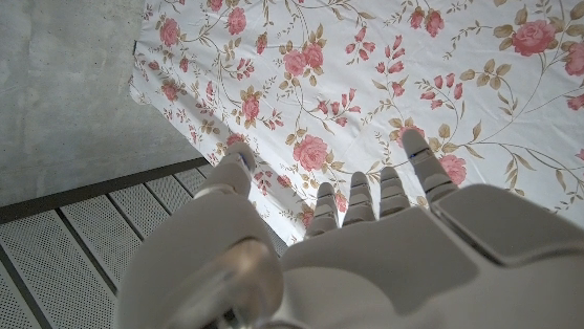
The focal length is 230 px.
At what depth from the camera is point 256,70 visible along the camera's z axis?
610 mm

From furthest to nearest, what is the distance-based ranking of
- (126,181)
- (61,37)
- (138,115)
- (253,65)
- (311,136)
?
(126,181)
(138,115)
(61,37)
(253,65)
(311,136)

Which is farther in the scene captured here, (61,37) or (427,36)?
(61,37)

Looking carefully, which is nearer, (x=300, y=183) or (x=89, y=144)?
(x=300, y=183)

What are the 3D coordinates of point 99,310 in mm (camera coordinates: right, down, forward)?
(-739, 516, 908)

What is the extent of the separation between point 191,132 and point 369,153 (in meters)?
0.56

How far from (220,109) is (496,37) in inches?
24.80

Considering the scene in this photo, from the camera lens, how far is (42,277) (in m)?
0.89

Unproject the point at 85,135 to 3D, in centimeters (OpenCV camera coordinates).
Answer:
(-92.9, -11.9, 106.2)

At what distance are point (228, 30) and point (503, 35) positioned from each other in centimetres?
60.1

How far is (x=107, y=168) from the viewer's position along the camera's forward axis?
1.26 m

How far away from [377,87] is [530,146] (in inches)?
10.56

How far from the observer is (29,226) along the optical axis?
0.98 metres

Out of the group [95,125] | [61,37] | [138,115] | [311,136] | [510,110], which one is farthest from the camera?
[138,115]

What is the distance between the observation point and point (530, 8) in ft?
1.19

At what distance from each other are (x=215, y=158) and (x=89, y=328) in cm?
76.4

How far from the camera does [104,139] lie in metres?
1.15

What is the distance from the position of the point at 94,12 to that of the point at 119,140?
58.5 cm

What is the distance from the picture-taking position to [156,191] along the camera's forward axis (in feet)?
4.77

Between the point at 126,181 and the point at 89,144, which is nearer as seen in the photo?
the point at 89,144

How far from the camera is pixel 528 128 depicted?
0.38 meters

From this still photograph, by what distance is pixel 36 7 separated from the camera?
0.70m

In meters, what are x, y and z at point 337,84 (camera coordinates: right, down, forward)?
(0.101, -0.165, 0.519)
